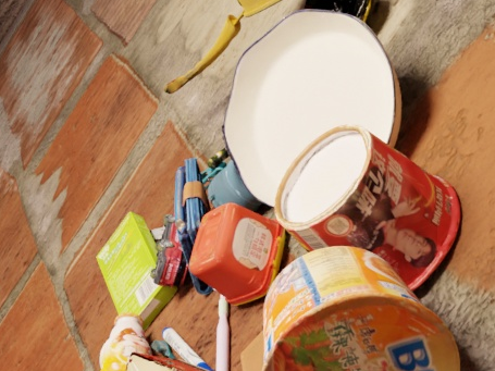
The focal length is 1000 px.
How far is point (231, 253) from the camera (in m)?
1.018
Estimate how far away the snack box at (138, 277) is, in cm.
128.0
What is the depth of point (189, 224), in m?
1.143
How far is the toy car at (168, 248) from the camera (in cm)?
122.0
